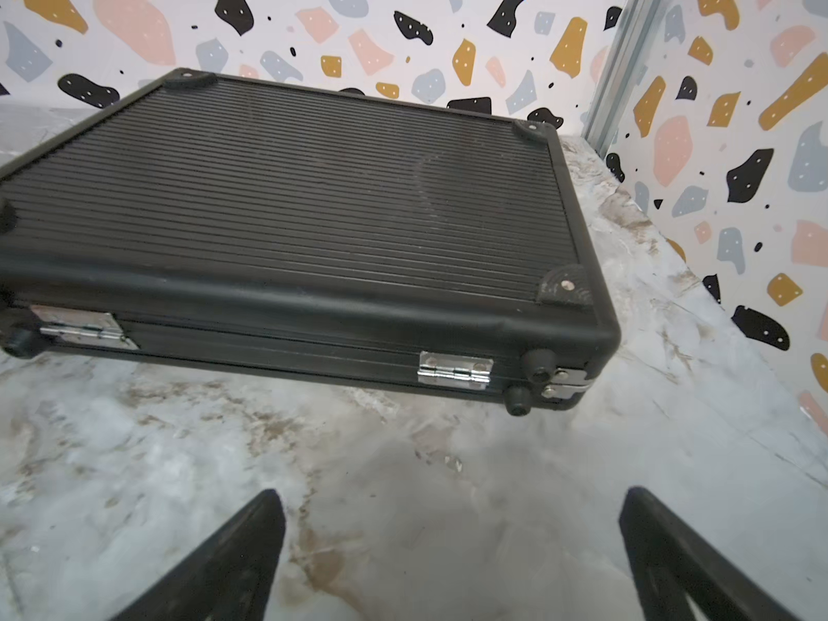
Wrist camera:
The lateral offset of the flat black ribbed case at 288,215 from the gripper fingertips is 8.1 cm left.
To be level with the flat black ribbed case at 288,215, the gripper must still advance 10.5 cm.
